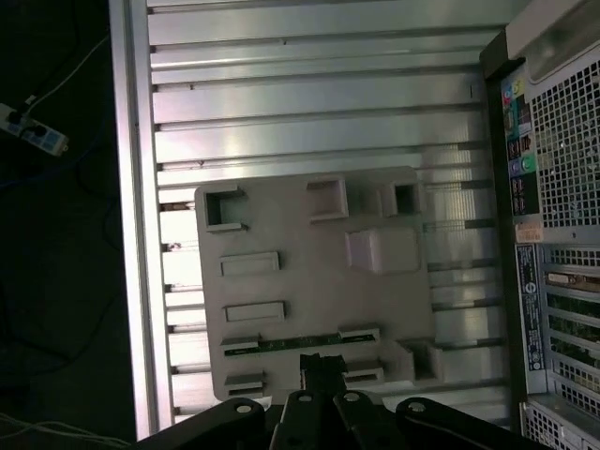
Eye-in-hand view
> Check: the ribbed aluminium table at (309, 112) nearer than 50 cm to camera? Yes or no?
yes
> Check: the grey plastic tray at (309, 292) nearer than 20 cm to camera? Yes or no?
no
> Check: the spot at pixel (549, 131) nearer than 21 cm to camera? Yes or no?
no
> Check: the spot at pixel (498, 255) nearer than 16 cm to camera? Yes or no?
no
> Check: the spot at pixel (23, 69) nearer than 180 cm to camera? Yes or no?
yes
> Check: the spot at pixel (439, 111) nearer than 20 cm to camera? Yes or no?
no
